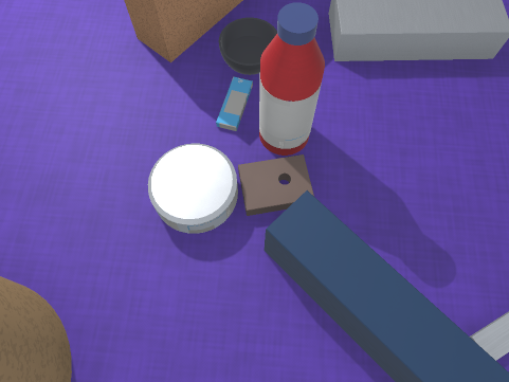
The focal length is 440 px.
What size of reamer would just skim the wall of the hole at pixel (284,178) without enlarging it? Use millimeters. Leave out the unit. 13
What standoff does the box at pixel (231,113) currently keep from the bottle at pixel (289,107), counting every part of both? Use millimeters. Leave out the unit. 23
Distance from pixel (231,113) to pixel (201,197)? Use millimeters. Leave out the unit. 113
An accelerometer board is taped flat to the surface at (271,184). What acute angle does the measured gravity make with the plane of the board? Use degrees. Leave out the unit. 90
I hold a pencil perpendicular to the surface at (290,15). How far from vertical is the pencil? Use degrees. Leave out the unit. 0
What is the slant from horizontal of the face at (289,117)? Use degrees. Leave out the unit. 90
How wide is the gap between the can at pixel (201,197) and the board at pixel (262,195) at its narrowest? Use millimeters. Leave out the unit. 4
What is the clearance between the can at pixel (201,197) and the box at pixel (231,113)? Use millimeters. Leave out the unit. 39
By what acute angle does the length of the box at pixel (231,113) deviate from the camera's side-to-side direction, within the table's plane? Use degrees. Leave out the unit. 74
